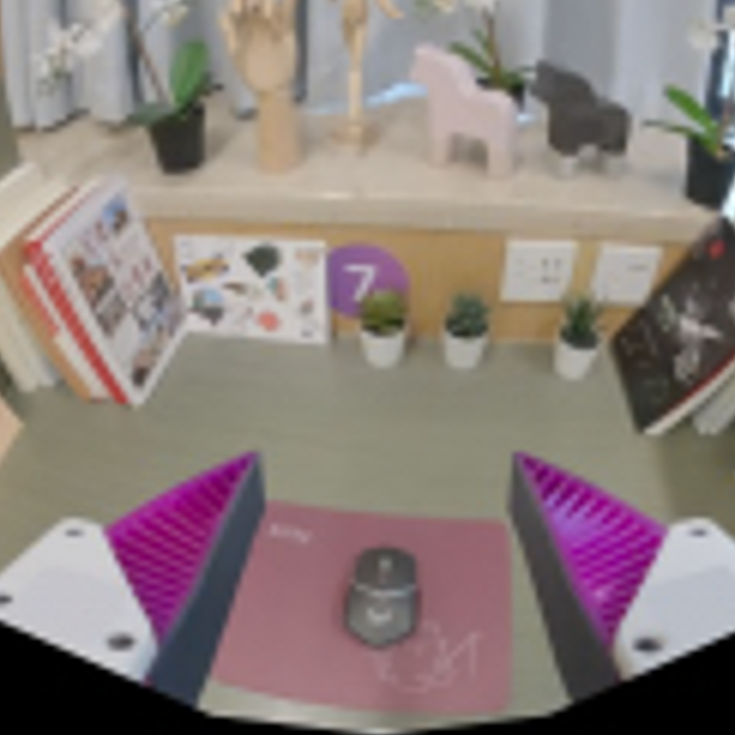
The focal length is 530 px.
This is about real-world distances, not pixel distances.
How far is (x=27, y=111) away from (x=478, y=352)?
0.998 m

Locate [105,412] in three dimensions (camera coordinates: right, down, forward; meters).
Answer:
(-0.340, 0.073, 0.632)

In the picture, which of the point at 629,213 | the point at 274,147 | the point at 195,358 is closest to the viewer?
the point at 629,213

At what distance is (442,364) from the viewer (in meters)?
0.697

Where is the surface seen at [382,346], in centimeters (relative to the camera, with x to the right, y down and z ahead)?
(1.9, -2.6, 66.7)

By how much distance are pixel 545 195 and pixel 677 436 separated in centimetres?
35.3

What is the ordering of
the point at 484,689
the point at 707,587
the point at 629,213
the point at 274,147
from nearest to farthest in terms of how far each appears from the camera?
the point at 707,587
the point at 484,689
the point at 629,213
the point at 274,147

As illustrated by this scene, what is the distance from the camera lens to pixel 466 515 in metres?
0.535

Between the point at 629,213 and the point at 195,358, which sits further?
the point at 195,358

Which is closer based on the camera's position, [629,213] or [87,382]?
[629,213]

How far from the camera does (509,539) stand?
1.664ft

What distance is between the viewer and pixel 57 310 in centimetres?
54.3

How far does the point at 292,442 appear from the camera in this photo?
2.002ft

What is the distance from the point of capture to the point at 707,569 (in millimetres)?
83

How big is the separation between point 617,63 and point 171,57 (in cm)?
79.5

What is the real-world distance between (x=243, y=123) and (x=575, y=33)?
0.608 m

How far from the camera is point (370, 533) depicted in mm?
523

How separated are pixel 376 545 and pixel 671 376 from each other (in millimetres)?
392

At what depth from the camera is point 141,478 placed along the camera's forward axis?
0.564 metres

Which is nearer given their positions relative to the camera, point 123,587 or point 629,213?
point 123,587

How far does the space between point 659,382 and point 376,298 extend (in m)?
0.372

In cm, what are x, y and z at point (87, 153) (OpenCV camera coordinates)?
(-48.2, -33.7, 74.9)

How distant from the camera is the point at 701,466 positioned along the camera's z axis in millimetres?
542
